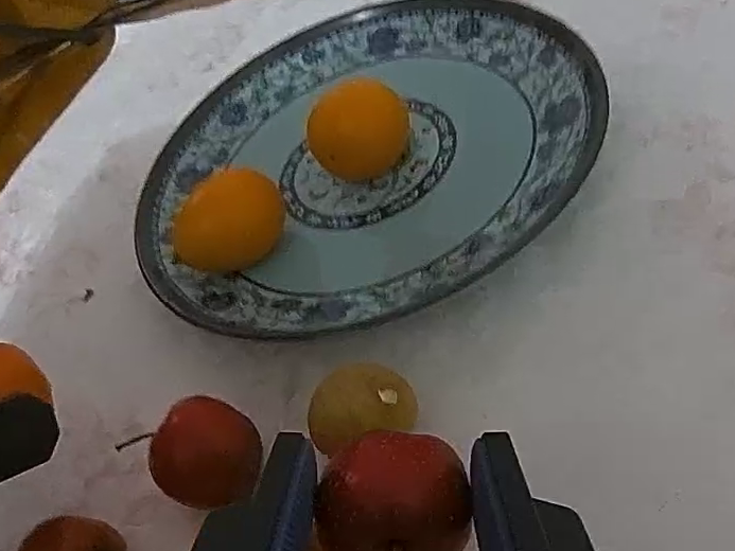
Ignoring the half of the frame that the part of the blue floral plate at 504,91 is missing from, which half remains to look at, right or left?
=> right
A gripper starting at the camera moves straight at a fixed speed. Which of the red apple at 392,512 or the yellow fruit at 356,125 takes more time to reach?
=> the yellow fruit
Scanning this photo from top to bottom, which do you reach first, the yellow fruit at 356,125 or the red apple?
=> the yellow fruit
